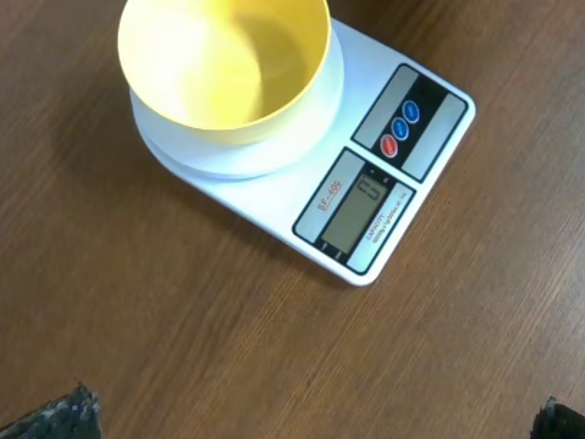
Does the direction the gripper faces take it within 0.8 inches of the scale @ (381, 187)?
No.
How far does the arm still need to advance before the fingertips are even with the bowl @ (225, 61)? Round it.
Close to 10 inches.
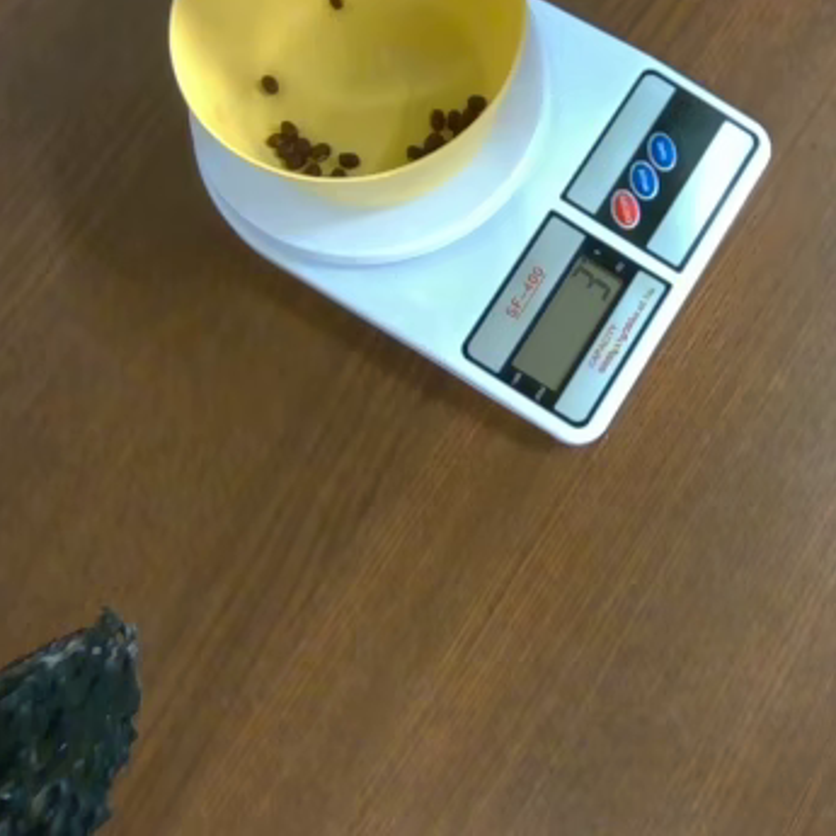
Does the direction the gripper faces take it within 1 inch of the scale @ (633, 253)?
No.
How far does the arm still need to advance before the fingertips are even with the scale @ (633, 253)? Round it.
Close to 9 inches.
